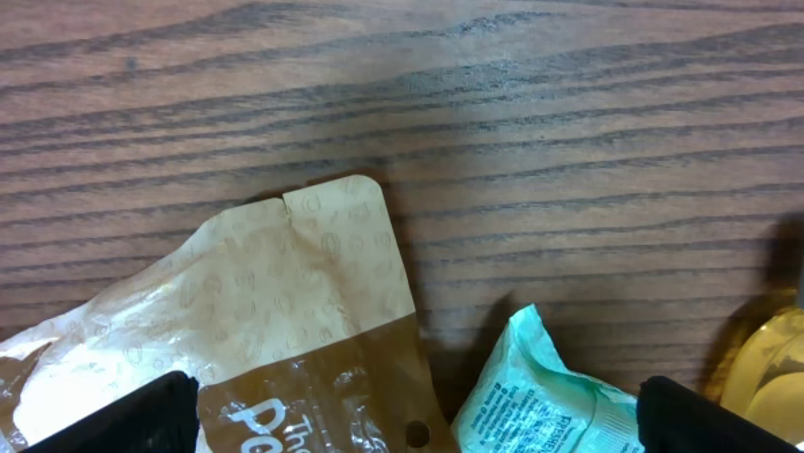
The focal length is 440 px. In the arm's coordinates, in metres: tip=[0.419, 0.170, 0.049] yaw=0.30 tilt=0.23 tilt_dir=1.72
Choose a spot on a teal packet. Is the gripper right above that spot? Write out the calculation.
Teal packet: pixel (545, 425)
Spot straight below the gripper: (424, 333)
Gap right in the image ≈ 0.033 m
Gap up in the image ≈ -0.023 m
Image right, in the arm's axes = (cos(yaw), sin(yaw)) = (cos(0.30), sin(0.30)) = (0.955, 0.296)
Image up, in the arm's axes = (-sin(yaw), cos(yaw)) = (-0.296, 0.955)
Move = gap right * image right + gap up * image up = 0.033 * (0.955, 0.296) + (-0.023) * (-0.296, 0.955) = (0.038, -0.012) m
Target = tip + move = (0.419, 0.170) + (0.038, -0.012) = (0.457, 0.158) m
Length of the move = sqrt(0.038^2 + (-0.012)^2) = 0.040 m
Lined up (within 0.02 m)? 0.040 >= 0.02, so no
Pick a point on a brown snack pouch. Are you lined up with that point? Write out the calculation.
Brown snack pouch: pixel (272, 310)
Spot straight below the gripper: (424, 333)
Gap right in the image ≈ -0.041 m
Gap up in the image ≈ 0.011 m
Image right, in the arm's axes = (cos(yaw), sin(yaw)) = (cos(0.30), sin(0.30)) = (0.955, 0.296)
Image up, in the arm's axes = (-sin(yaw), cos(yaw)) = (-0.296, 0.955)
Move = gap right * image right + gap up * image up = -0.041 * (0.955, 0.296) + 0.011 * (-0.296, 0.955) = (-0.042, -0.002) m
Target = tip + move = (0.419, 0.170) + (-0.042, -0.002) = (0.377, 0.168) m
Length of the move = sqrt((-0.042)^2 + (-0.002)^2) = 0.042 m
Lined up (within 0.02 m)? 0.042 >= 0.02, so no
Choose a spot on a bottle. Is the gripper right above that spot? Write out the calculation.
Bottle: pixel (793, 388)
Spot straight below the gripper: (424, 333)
Gap right in the image ≈ 0.105 m
Gap up in the image ≈ -0.014 m
Image right, in the arm's axes = (cos(yaw), sin(yaw)) = (cos(0.30), sin(0.30)) = (0.955, 0.296)
Image up, in the arm's axes = (-sin(yaw), cos(yaw)) = (-0.296, 0.955)
Move = gap right * image right + gap up * image up = 0.105 * (0.955, 0.296) + (-0.014) * (-0.296, 0.955) = (0.104, 0.018) m
Target = tip + move = (0.419, 0.170) + (0.104, 0.018) = (0.523, 0.188) m
Length of the move = sqrt(0.104^2 + 0.018^2) = 0.106 m
Lined up (within 0.02 m)? 0.106 >= 0.02, so no
